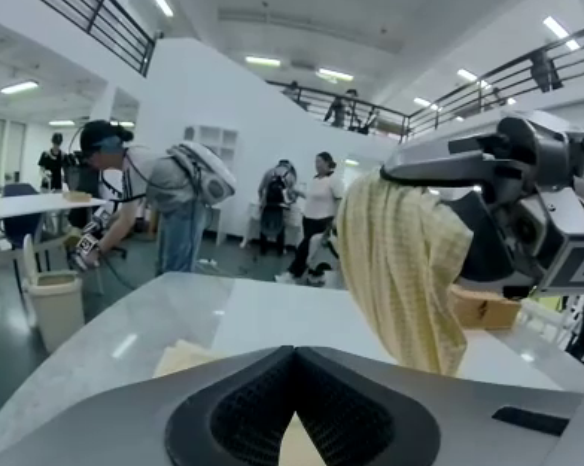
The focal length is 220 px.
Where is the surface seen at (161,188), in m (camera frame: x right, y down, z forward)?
(-0.643, -0.223, 1.012)

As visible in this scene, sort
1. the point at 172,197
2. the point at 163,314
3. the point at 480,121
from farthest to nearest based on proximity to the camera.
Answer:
the point at 480,121
the point at 172,197
the point at 163,314

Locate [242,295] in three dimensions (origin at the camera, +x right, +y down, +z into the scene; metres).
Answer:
(-0.121, 0.152, 0.526)

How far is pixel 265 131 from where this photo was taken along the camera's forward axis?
3.625 metres

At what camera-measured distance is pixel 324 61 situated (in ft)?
21.273

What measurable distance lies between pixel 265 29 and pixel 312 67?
221.8 centimetres

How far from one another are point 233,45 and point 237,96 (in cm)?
483.6

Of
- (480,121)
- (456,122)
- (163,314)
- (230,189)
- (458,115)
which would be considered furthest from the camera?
(458,115)

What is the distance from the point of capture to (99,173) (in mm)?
2219

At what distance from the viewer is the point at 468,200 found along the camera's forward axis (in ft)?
0.481

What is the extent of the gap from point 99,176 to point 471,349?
3.440 meters

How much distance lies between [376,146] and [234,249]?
443.0 cm

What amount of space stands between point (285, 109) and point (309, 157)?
3.065ft

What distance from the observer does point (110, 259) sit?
207.8cm

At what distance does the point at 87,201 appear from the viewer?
1222 millimetres

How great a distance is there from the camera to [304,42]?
5674 mm

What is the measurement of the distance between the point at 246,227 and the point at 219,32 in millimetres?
6378

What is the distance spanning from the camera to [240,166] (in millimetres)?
3637

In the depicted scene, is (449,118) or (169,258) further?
(449,118)

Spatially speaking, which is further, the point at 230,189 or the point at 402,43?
the point at 402,43

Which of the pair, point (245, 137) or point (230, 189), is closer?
point (230, 189)

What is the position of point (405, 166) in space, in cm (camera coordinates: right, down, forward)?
(8.7, -5.1, 15.8)

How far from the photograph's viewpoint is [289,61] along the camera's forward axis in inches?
269.19
